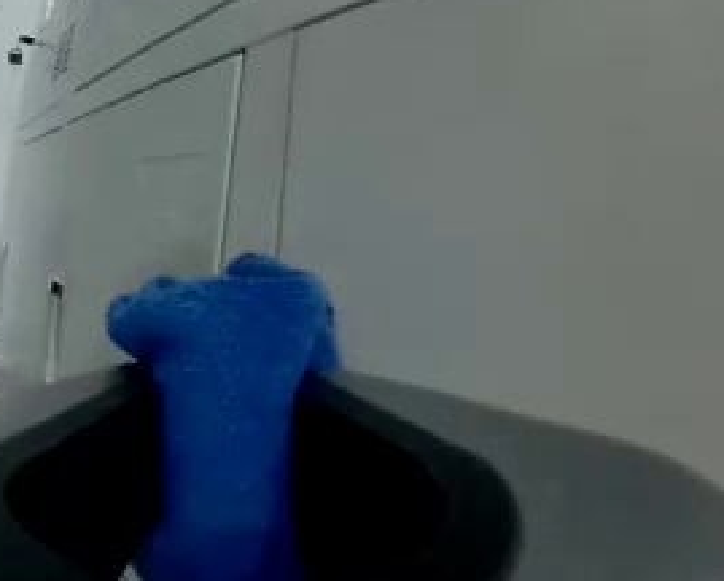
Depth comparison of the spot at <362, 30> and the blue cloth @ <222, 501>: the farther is the spot at <362, 30>.
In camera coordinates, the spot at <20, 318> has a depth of 37cm.
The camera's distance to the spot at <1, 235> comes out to 47cm.
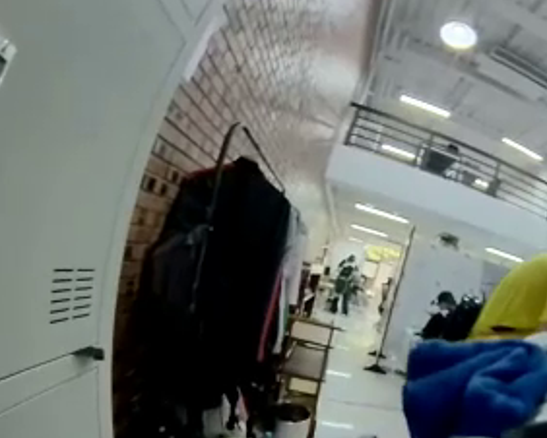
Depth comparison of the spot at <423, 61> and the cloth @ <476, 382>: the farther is the spot at <423, 61>.
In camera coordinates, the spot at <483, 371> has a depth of 9cm.
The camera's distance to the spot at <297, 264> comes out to 153cm.
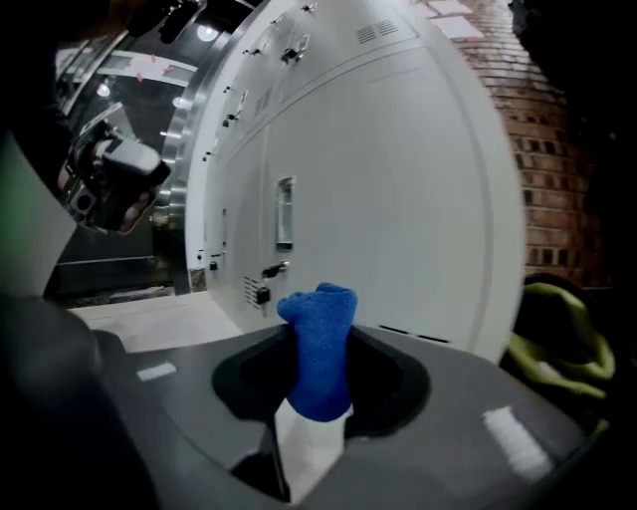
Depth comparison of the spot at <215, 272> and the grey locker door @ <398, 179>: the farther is the spot at <215, 272>.
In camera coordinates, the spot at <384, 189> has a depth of 13cm.
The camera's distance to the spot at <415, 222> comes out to 11cm.
